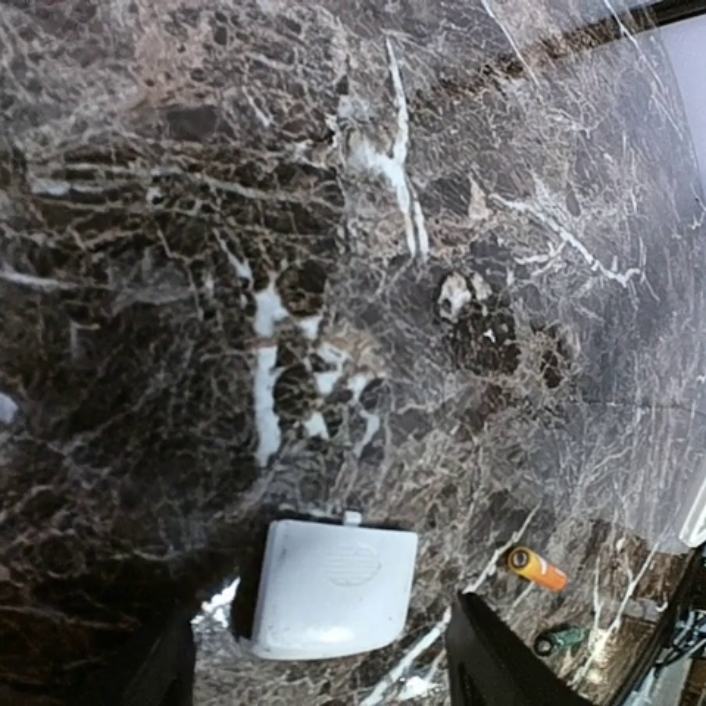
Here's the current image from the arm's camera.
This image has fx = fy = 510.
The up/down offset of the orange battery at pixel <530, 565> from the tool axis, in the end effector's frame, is 5.2cm down.
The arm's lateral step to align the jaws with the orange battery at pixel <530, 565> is 8.0cm to the right.
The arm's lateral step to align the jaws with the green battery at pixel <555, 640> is 11.1cm to the right.
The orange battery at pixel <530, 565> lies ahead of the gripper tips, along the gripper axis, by 5.7cm.
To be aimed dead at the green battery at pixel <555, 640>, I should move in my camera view down.
